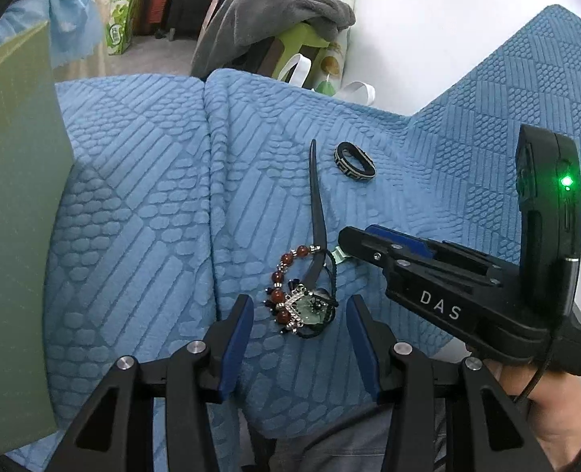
- Depth reading at the spot at (x=437, y=334)?
A: 32.1 cm B: 53.2 cm C: 19.4 cm D: 11.7 cm
- C
- Could you estimate how far the spot at (x=326, y=256) is from the camera?
A: 32.6 cm B: 17.3 cm C: 61.6 cm D: 9.2 cm
- B
- What depth would a depth sensor at the camera report for the silver pendant seen at (x=298, y=294)?
A: 10.0 cm B: 14.3 cm
- B
